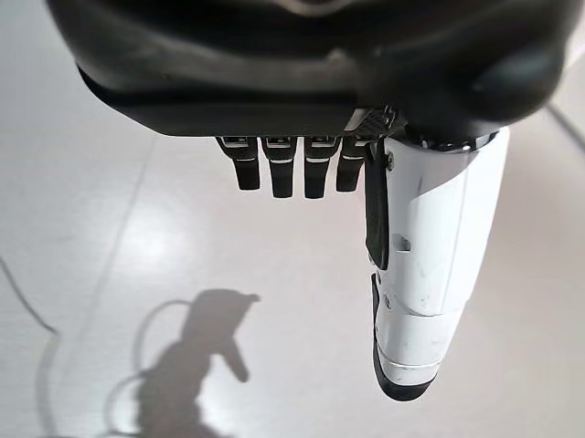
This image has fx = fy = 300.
- Give the depth of the spot at pixel column 82, row 389 relative to the camera. Measure in m.
= 0.406
- How far away does the spot at pixel column 315, row 306 sit from the point where this was shot? Measure in m.
= 0.569
- What depth does the camera see the spot at pixel column 219, row 265 at? Measure in m.
= 0.552
- How far does the spot at pixel column 517, row 182 lie from the point of view of this shot? Measure in m.
= 0.977
- I'd like to know the distance between the spot at pixel column 517, row 182 and the spot at pixel column 167, row 389. Measure in m.
= 1.121
- Camera-wise, the spot at pixel column 237, row 287 or the spot at pixel column 167, row 389, which is closer?
= spot at pixel column 167, row 389
